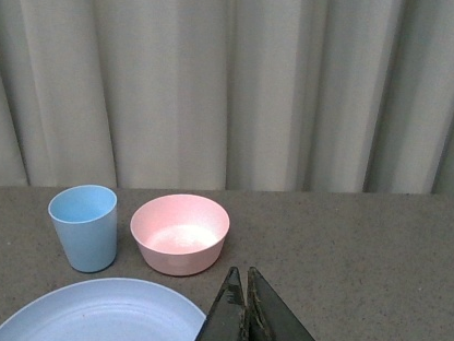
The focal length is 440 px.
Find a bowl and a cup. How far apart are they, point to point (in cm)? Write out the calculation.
Bowl: at (179, 230), depth ≈ 57.6 cm
Cup: at (82, 212), depth ≈ 52.7 cm
Difference across the image ≈ 11.9 cm
Depth difference = 57.6 - 52.7 = 4.9 cm
Straight-line distance = √(difference across the image² + depth difference²) = √(11.9² + 4.9²) = 12.9 cm
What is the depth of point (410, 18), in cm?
57.1
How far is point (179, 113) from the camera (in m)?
0.61
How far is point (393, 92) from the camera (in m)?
0.63
